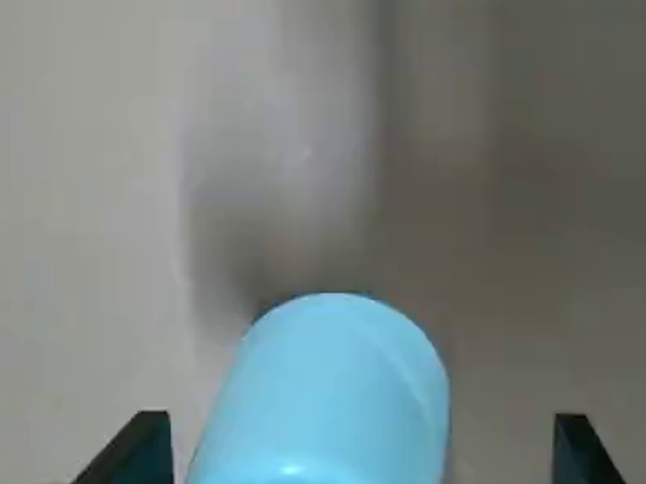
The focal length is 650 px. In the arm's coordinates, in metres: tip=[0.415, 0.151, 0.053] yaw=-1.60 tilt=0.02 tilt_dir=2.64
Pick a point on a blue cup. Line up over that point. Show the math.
Blue cup: at (312, 463)
Spot straight below the gripper: (366, 425)
Error right in the image ≈ -0.008 m
Error up in the image ≈ 0.007 m, after correcting for the viewing angle (in raw pixels, the point is below the landing spot)
Image right, in the arm's axes = (cos(yaw), sin(yaw)) = (cos(-1.60), sin(-1.60)) = (-0.029, -1.000)
Image up, in the arm's axes = (-sin(yaw), cos(yaw)) = (1.000, -0.029)
Move = error right * image right + error up * image up = -0.008 * (-0.029, -1.000) + 0.007 * (1.000, -0.029) = (0.007, 0.008) m
New position = tip + move = (0.415, 0.151) + (0.007, 0.008) = (0.422, 0.159) m
Distance to move = sqrt(0.007^2 + 0.008^2) = 0.011 m
Already lined up (within 0.02 m)? 0.011 < 0.02, so yes
